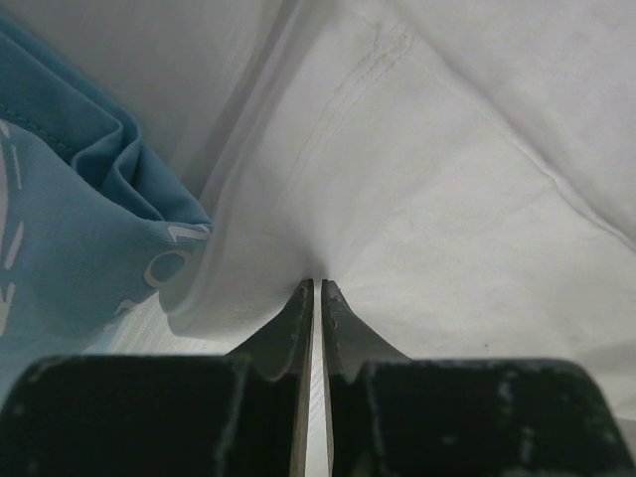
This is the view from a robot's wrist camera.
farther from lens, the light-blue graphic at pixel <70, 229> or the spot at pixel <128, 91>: The spot at pixel <128, 91>.
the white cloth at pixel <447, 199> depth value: 149 millimeters.
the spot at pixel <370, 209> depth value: 145 millimeters.
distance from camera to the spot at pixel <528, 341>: 210 millimeters.
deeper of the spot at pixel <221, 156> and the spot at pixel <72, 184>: The spot at pixel <221, 156>.
